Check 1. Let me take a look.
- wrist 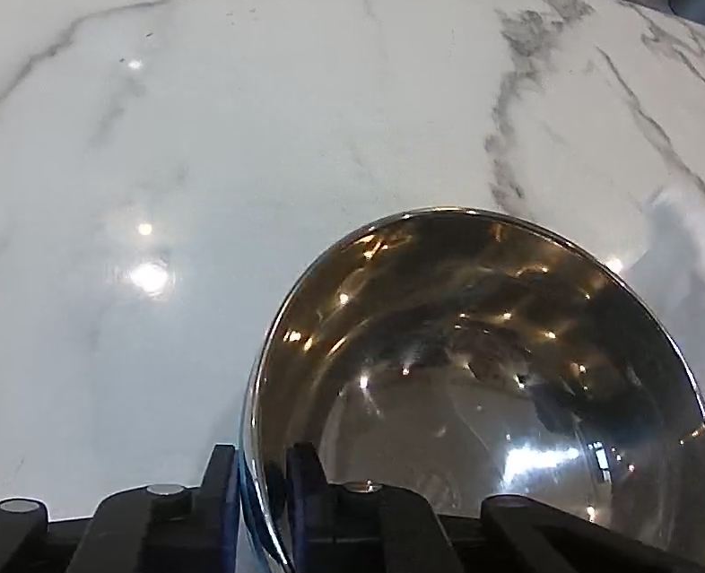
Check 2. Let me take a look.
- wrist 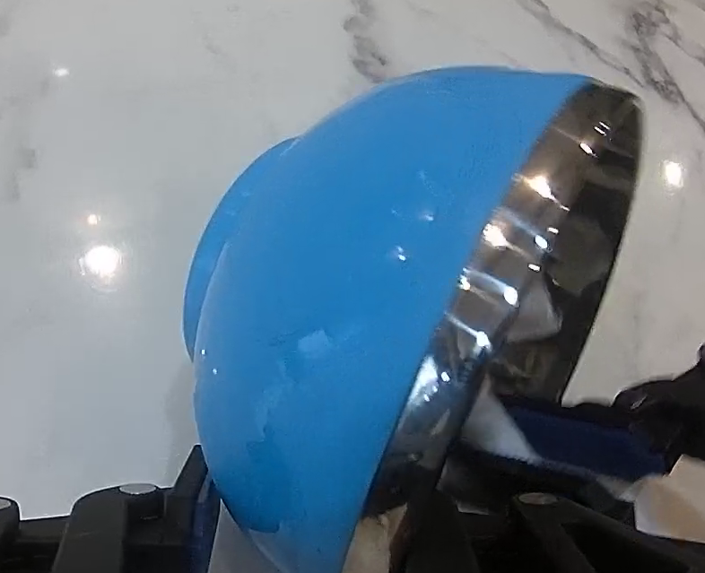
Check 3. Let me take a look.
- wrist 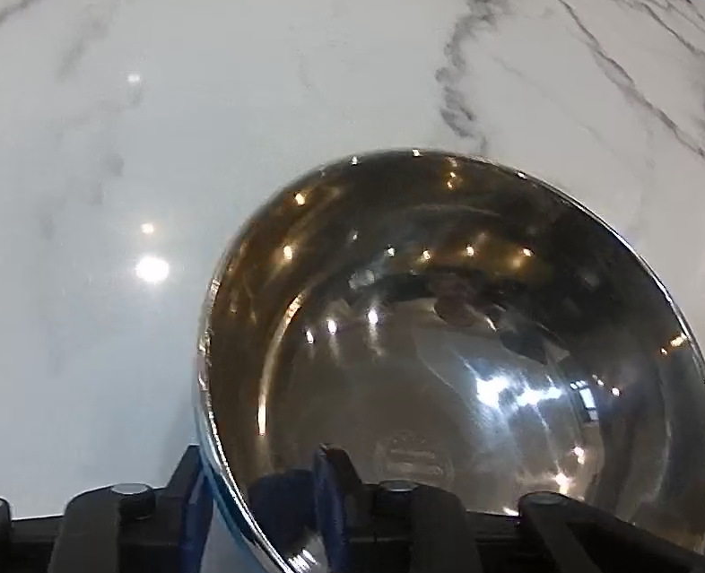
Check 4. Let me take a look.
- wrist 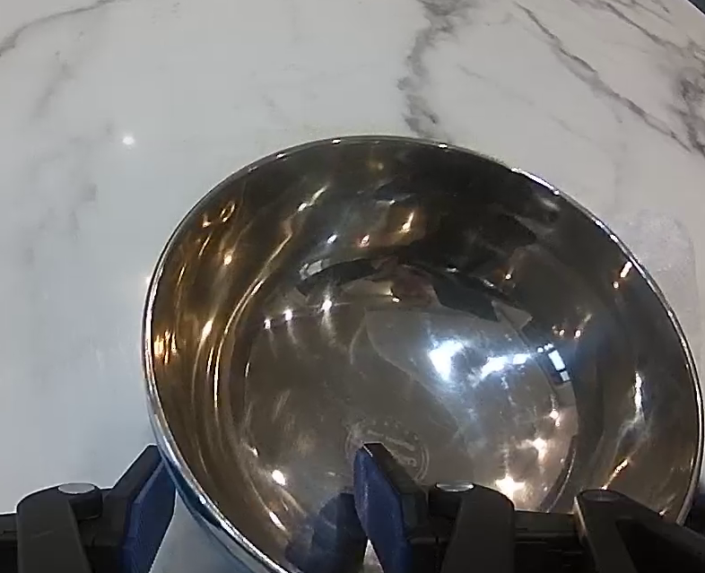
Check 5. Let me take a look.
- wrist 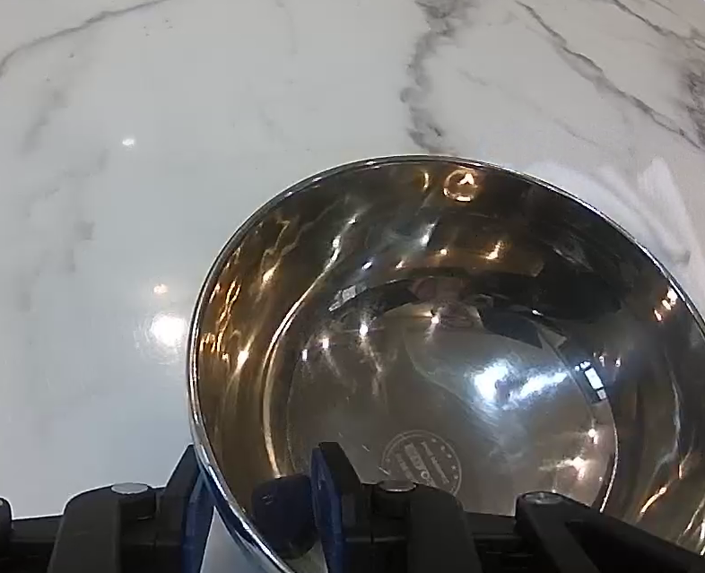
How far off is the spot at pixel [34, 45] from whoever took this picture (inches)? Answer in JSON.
{"answer_in": 12.2}
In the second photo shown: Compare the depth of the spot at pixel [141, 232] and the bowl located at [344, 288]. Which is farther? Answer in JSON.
{"answer": "spot at pixel [141, 232]"}
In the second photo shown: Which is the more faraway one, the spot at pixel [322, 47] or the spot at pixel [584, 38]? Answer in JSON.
{"answer": "spot at pixel [584, 38]"}
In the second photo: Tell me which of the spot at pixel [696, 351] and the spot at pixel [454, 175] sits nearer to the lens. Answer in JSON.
{"answer": "spot at pixel [454, 175]"}
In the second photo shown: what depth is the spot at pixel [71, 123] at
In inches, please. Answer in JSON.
{"answer_in": 9.3}
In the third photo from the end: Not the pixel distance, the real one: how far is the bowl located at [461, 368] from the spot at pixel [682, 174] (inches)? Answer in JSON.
{"answer_in": 9.5}
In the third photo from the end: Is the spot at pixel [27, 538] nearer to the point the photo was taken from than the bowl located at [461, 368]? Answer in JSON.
{"answer": true}
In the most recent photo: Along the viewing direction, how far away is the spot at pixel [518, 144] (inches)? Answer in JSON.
{"answer_in": 12.3}
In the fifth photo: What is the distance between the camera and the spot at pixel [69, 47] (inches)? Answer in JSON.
{"answer_in": 12.2}
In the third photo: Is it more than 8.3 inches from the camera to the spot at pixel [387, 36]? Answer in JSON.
{"answer": true}
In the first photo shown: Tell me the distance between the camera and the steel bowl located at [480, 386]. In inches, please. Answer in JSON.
{"answer_in": 7.5}
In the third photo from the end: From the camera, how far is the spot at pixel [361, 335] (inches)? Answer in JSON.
{"answer_in": 6.7}
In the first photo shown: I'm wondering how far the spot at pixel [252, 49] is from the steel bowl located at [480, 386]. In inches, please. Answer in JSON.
{"answer_in": 7.9}
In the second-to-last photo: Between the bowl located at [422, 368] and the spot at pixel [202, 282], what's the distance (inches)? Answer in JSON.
{"answer_in": 2.5}
